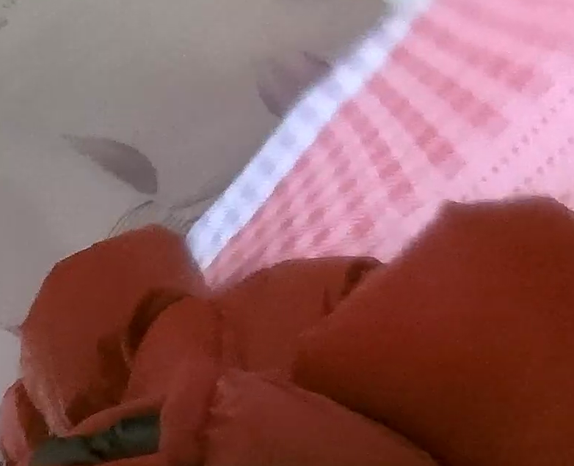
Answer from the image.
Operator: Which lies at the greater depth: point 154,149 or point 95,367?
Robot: point 154,149
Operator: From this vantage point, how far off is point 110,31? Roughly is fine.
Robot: 35 cm
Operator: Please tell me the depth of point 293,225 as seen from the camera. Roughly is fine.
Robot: 33 cm
